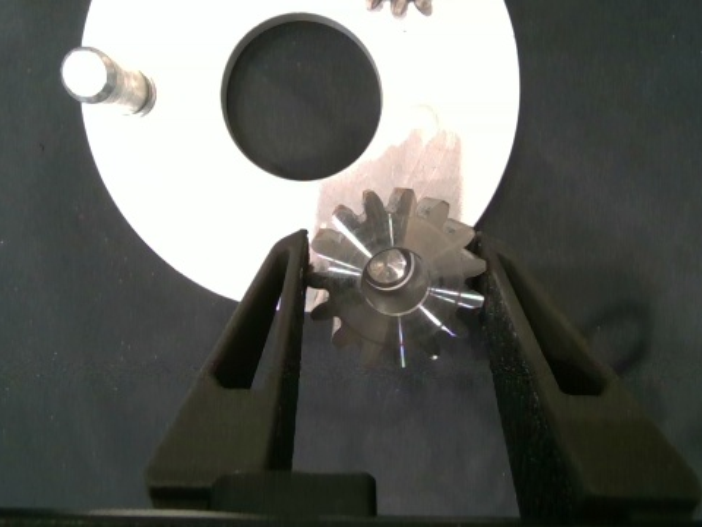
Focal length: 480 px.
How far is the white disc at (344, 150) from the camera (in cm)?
15.3
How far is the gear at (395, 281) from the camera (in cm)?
11.0
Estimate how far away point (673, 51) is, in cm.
15.9
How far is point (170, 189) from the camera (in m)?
0.152
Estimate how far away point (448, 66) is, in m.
0.149
